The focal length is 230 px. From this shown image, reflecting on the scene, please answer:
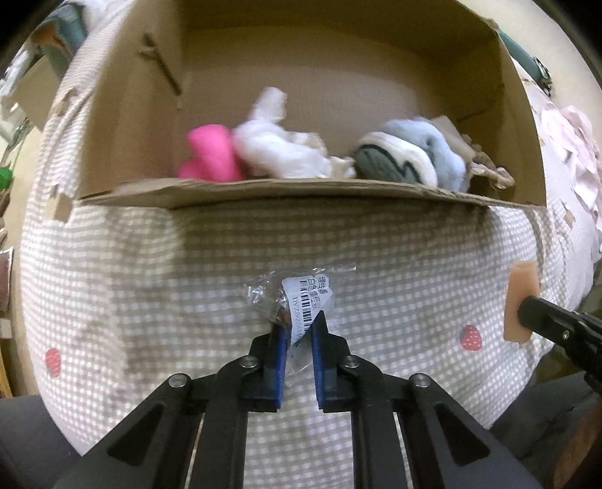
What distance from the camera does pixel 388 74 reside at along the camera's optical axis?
0.522ft

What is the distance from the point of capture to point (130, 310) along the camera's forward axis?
0.352 ft

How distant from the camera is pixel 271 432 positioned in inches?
4.23

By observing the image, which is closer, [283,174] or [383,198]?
[283,174]

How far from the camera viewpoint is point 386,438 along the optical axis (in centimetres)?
4.4

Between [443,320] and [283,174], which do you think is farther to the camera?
[443,320]

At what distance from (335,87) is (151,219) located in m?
0.17

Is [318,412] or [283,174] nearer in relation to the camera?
[283,174]

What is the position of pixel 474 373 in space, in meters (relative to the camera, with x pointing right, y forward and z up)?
(0.144, 0.130, -0.096)

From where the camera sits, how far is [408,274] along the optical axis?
14.1 cm

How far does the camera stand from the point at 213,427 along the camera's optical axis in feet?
0.16

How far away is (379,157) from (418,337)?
0.12 meters

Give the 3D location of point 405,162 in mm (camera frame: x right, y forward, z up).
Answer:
(63, 118, 55)

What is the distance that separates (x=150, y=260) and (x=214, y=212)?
48 millimetres

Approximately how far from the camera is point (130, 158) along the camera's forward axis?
0.08 meters

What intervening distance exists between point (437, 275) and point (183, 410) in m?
0.17

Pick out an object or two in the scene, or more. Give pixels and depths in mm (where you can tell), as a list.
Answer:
- pink soft toy (211, 154): 109 mm
- checked bedspread (188, 263): 119 mm
- blue plush (446, 157): 117 mm
- cardboard box (312, 190)
- white barcode label (301, 297): 107 mm

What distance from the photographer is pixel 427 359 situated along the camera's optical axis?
5.31 inches
